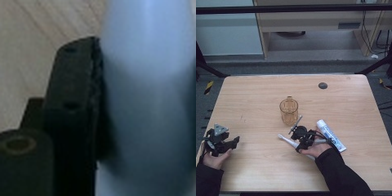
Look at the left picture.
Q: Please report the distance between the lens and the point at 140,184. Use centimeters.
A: 8.9 cm
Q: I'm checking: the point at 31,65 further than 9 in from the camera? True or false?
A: false
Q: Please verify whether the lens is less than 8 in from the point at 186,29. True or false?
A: true
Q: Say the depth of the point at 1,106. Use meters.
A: 0.118 m
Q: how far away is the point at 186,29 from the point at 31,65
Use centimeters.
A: 4.5 cm
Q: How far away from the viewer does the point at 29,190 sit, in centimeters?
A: 6.2 cm
